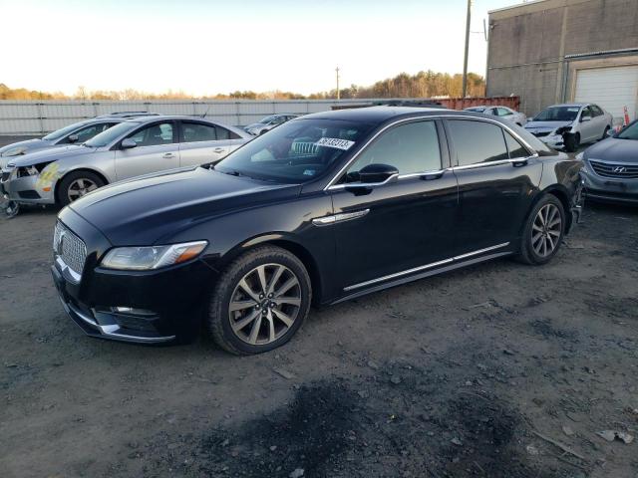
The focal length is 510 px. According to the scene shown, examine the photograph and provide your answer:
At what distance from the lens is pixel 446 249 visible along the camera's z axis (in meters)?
4.52

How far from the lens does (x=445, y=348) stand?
370 centimetres

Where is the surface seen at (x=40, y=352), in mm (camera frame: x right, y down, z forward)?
(-2013, 818, 3654)

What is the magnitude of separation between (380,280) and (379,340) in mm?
530

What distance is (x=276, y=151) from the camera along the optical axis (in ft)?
14.7

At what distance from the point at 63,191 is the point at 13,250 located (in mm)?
1958

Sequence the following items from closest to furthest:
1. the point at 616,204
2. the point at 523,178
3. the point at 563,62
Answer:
the point at 523,178, the point at 616,204, the point at 563,62

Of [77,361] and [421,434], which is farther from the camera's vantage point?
[77,361]

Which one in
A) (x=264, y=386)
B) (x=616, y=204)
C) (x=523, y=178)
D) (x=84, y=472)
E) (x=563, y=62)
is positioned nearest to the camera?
(x=84, y=472)

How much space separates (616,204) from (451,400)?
6.16 m

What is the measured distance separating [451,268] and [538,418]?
1922 millimetres

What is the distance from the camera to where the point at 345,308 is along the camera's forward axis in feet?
14.6

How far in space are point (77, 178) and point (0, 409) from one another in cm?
588

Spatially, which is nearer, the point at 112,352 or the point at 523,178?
the point at 112,352

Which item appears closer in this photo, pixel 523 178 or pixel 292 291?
pixel 292 291

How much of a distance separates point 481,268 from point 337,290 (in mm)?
2216

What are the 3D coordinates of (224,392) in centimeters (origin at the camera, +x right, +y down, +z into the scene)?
(-59, 96, 315)

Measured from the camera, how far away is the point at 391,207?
13.3 feet

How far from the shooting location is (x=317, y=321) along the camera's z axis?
418 cm

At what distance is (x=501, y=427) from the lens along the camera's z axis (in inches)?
110

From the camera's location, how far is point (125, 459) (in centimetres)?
255

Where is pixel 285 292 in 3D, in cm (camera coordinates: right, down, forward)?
(-24, 39, 366)

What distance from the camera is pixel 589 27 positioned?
27.9 m
